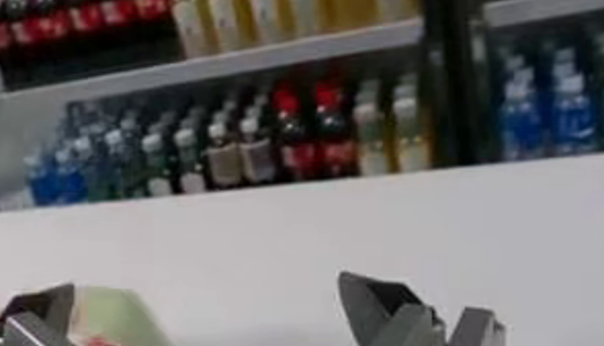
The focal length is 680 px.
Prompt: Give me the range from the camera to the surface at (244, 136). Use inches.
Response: 51.0 inches

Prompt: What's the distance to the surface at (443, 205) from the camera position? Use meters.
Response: 0.465 meters

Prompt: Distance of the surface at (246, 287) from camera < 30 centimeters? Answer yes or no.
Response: no

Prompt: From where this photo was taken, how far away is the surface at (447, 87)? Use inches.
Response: 43.6 inches

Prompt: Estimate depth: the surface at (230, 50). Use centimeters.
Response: 123.3 centimeters

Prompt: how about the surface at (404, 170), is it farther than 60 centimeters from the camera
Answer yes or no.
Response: yes

